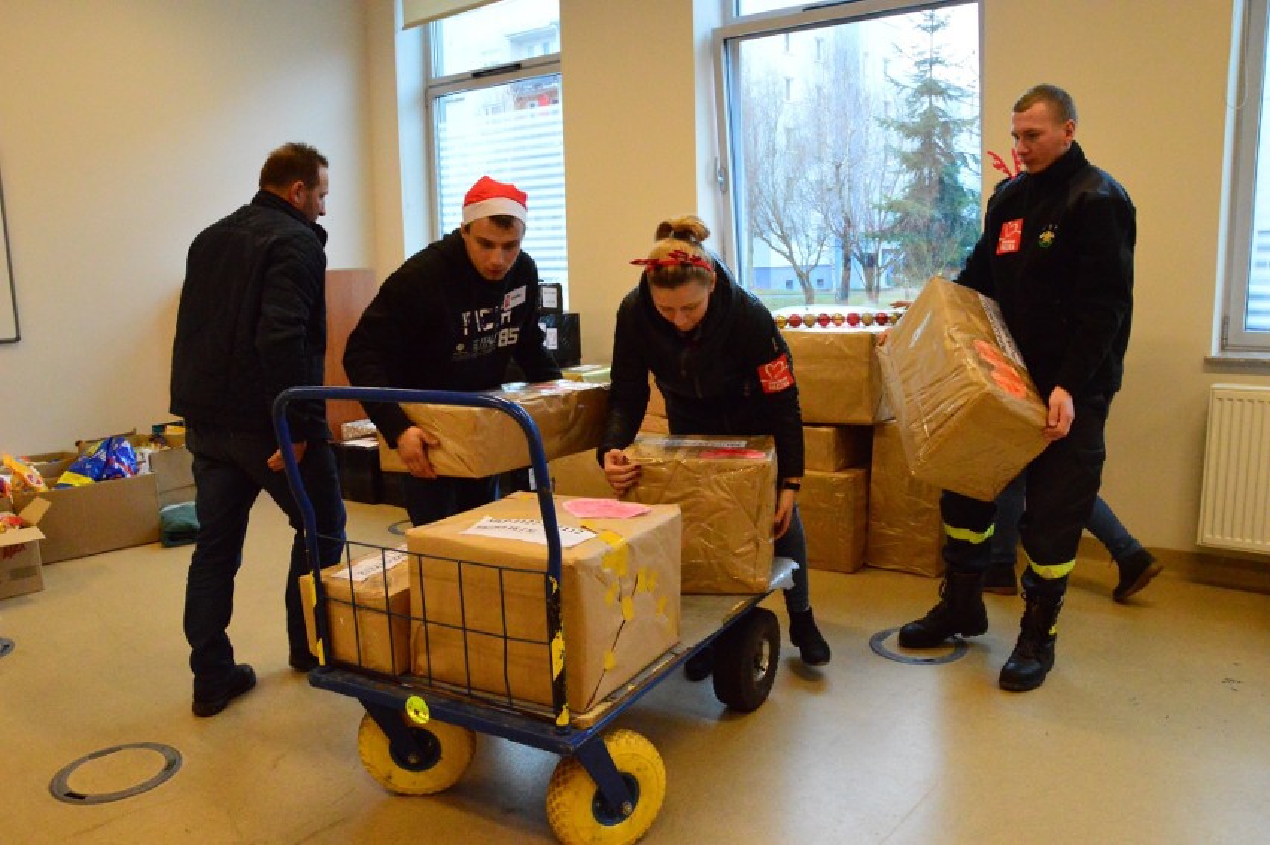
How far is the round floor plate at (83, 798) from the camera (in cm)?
220.5
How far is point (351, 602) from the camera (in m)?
1.903
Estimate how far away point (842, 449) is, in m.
3.551
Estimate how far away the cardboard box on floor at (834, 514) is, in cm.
353.3
